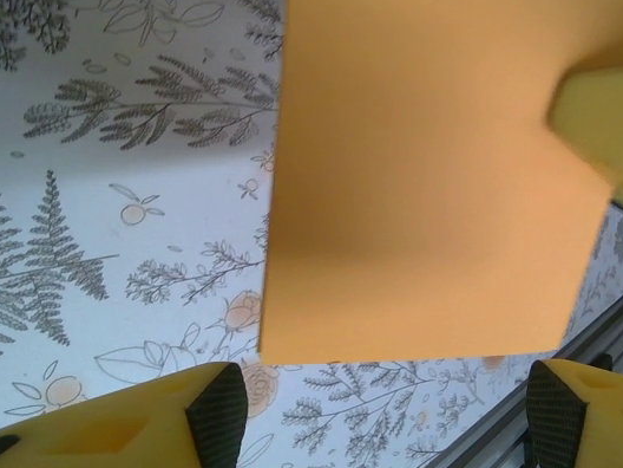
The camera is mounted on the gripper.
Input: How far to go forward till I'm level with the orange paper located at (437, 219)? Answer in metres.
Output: 0.04 metres.
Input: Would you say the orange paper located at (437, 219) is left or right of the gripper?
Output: Right.
